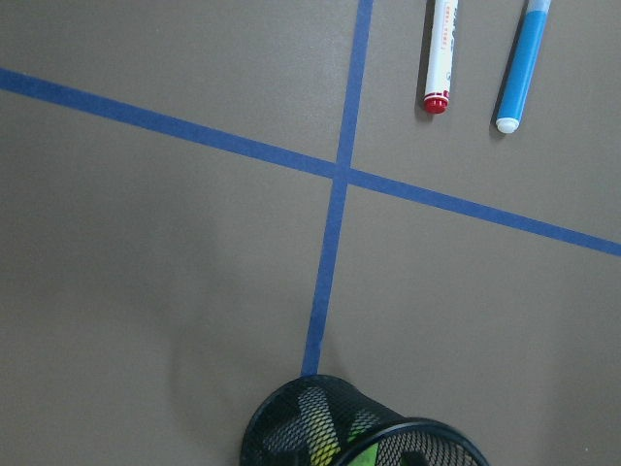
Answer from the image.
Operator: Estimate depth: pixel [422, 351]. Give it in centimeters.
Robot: Approx. 28.4 centimeters
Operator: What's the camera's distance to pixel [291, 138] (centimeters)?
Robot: Approx. 26.2 centimeters
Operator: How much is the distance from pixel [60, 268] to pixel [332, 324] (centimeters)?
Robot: Approx. 14.6 centimeters
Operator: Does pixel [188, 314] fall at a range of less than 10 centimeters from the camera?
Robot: No
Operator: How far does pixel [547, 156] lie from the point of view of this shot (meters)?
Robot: Approx. 0.336 meters
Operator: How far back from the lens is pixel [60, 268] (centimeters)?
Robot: Approx. 21.5 centimeters
